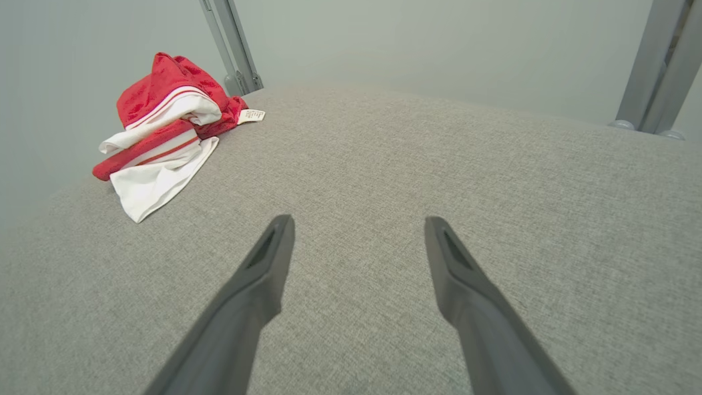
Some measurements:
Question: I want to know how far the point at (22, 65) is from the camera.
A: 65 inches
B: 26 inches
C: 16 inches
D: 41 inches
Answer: B

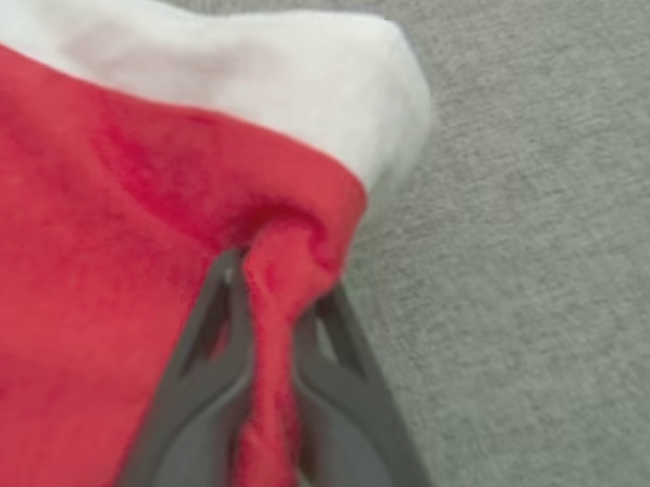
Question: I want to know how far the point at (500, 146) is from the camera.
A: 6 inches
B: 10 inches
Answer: A

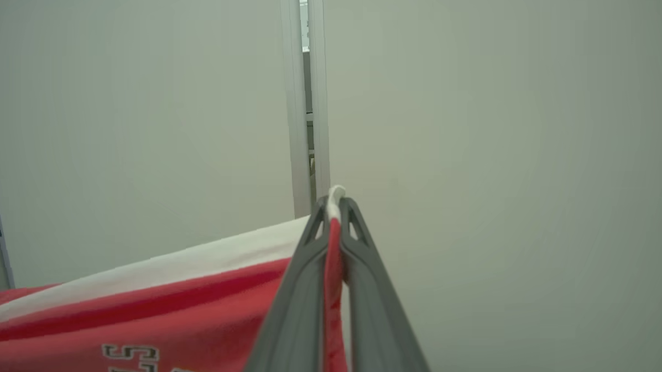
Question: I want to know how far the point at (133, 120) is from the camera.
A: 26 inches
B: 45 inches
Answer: A

